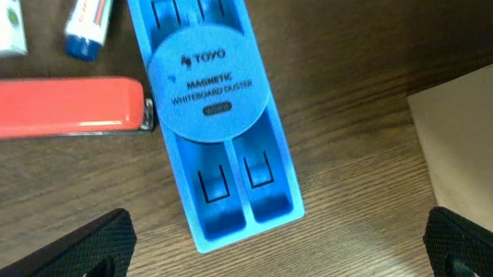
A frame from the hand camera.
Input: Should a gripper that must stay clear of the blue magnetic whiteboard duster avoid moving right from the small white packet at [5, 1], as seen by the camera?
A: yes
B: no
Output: A: yes
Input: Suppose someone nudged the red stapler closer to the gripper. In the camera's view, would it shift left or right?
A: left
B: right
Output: B: right
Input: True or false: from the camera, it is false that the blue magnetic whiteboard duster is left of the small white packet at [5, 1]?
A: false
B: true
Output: B: true
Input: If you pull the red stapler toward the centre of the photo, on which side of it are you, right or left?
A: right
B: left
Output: A: right
